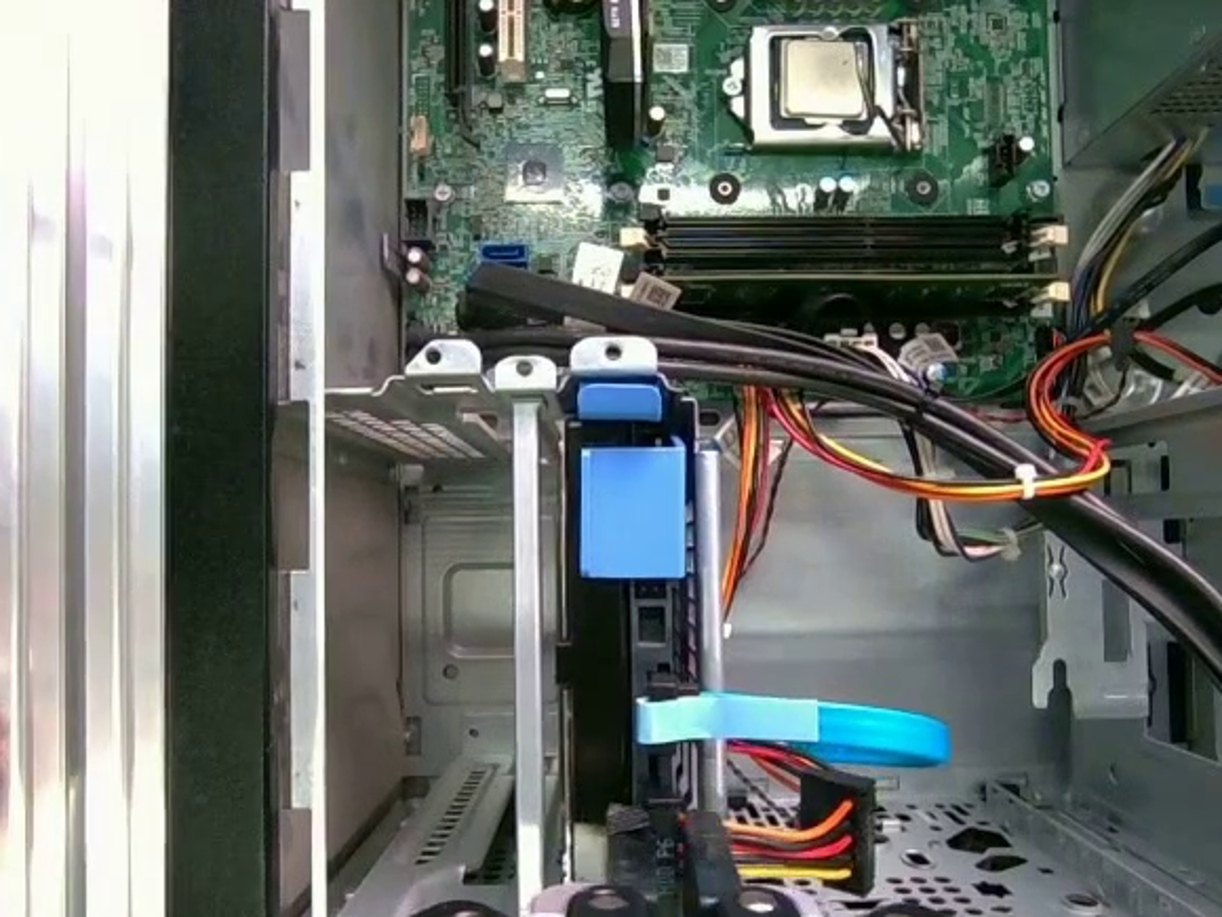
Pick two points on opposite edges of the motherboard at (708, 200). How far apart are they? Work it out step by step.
Physical span ~ 24.0 cm
Opposite edges: (407, 200), (1054, 200)
Span in pixels = 1054 - 407 = 647 px
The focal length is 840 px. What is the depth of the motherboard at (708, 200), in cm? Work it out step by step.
Depth = focal length * physical span / span in pixels = 840 * 24.0 / 647 = 31.2 cm
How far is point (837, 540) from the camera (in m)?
0.322
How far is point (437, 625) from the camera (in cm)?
31.6
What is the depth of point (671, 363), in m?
0.234
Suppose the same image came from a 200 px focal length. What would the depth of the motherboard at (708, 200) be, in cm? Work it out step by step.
Depth = focal length * physical span / span in pixels = 200 * 24.0 / 647 = 7.4 cm
